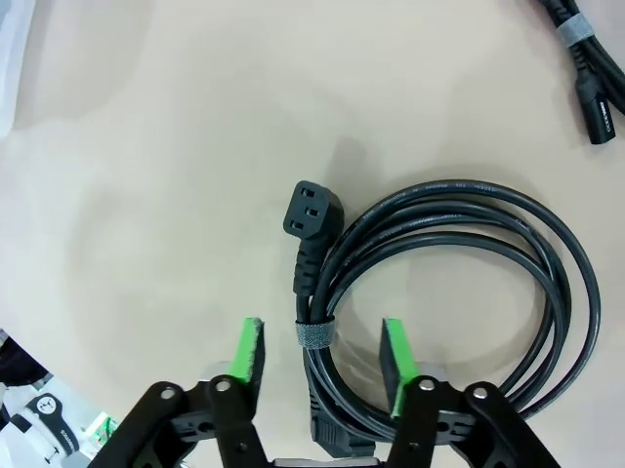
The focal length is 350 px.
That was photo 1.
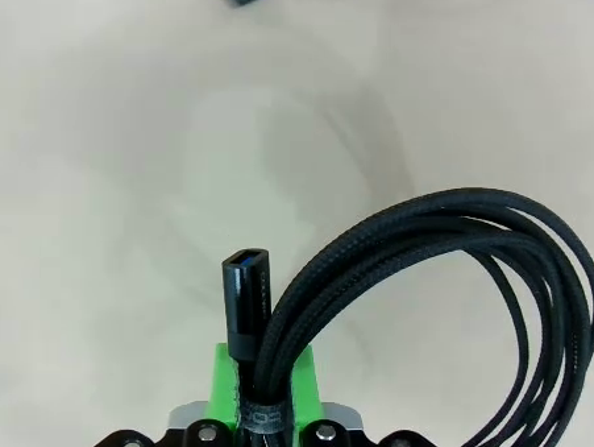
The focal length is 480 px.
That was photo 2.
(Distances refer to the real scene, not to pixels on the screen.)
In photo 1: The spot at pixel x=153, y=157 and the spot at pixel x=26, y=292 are 0.27 m apart.
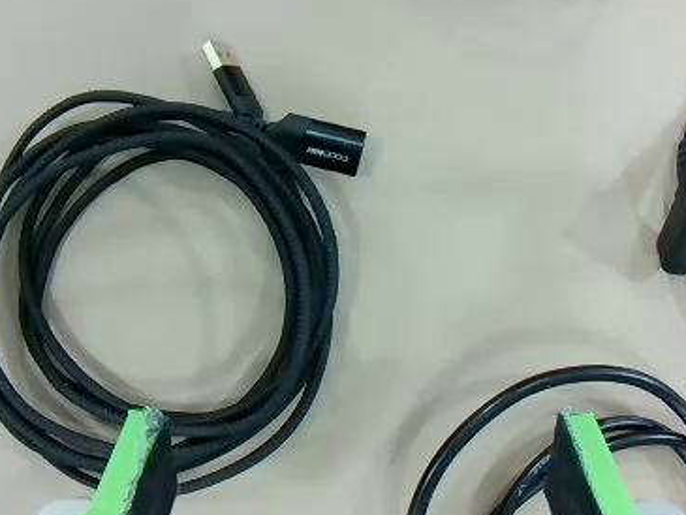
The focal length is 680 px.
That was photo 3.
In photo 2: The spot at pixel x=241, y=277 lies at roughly 0.13 m from the camera.
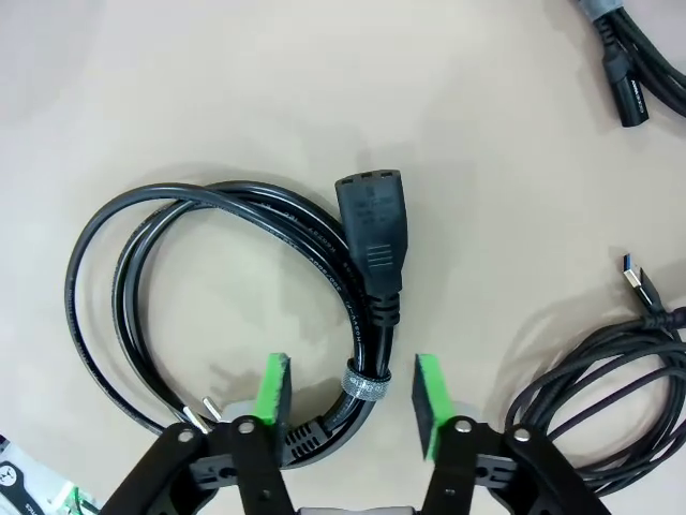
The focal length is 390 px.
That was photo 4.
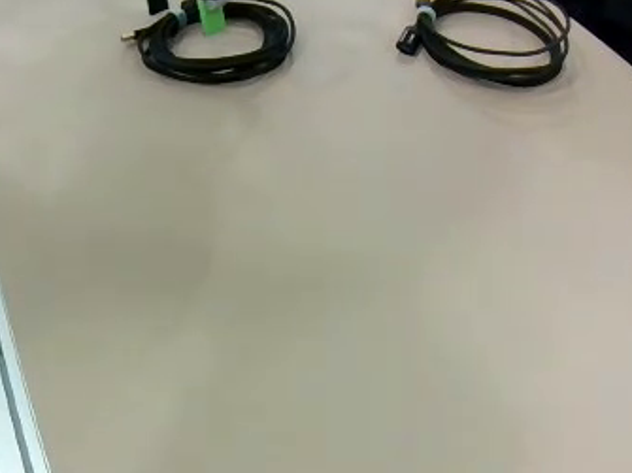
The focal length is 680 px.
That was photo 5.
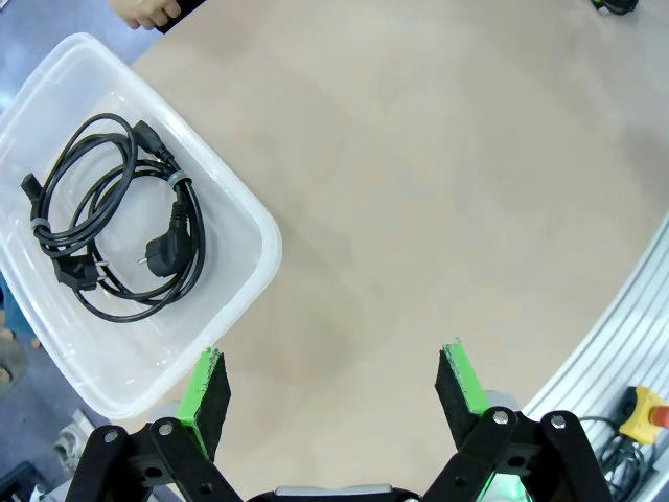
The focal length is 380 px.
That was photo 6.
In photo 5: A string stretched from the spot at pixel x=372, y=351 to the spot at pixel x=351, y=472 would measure 0.08 m.
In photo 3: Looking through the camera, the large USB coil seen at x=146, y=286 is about 0.24 m away.
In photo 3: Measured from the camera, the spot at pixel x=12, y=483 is 0.23 m away.
